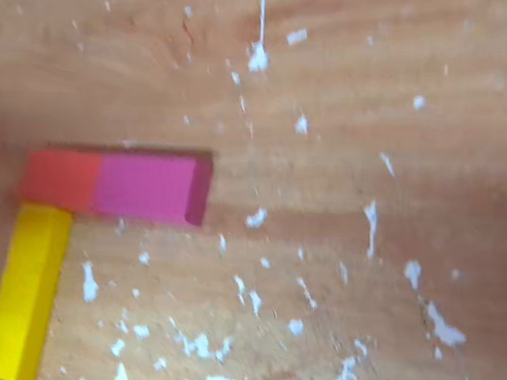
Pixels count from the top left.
Looking at the magenta block seen at <153, 187>, how wide is it? Measure in m. Format: JSON
=> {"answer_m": 0.032}
The magenta block seen at <153, 187> from the long yellow block seen at <41, 228>, distance? Measure in m. Format: JSON
=> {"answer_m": 0.080}
Tell me how far into the scene the long yellow block seen at <41, 228> sits, measured from the camera. Measure in m. Format: JSON
=> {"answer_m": 0.290}
